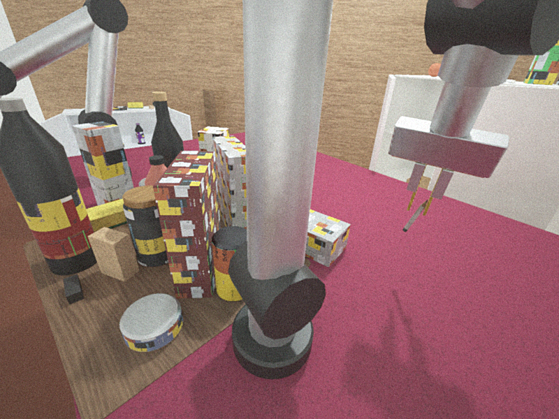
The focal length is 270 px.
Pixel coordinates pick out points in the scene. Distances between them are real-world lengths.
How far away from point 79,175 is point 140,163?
0.206m

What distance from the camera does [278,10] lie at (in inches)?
7.40

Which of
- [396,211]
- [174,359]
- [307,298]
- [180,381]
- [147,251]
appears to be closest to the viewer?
[307,298]

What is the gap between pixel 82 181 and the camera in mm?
895

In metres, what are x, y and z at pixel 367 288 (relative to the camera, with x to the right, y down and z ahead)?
(0.172, 0.153, 0.521)

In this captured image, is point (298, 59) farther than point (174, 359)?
No

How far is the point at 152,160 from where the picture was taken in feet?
1.907

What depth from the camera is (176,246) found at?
42.3 cm

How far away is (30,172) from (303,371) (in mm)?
512

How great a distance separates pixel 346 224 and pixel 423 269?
0.614 ft

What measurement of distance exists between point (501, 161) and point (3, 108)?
1241mm

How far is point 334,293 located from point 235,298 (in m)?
0.183

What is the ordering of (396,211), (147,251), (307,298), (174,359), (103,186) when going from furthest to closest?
(396,211) → (103,186) → (147,251) → (174,359) → (307,298)

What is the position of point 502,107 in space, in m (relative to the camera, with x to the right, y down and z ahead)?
(0.688, -0.313, 0.827)

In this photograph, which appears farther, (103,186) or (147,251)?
(103,186)

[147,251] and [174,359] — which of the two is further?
[147,251]

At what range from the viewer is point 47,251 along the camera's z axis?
1.599 ft

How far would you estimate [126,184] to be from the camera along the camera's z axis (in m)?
0.728

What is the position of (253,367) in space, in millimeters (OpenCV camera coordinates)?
(-35, 211, 357)

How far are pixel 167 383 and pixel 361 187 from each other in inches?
31.40

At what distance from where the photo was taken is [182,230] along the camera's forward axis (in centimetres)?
40.9

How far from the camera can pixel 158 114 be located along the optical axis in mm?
640

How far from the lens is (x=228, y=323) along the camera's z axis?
1.432 feet
